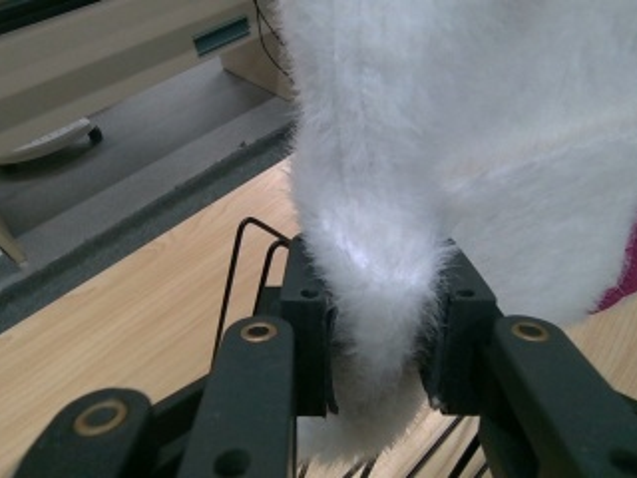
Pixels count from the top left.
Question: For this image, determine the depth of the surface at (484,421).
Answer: about 73 mm

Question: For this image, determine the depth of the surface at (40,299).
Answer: about 1262 mm

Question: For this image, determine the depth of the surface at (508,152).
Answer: about 96 mm

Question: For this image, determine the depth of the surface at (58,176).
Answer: about 1643 mm

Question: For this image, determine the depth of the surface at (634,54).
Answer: about 97 mm

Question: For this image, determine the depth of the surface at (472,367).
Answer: about 78 mm

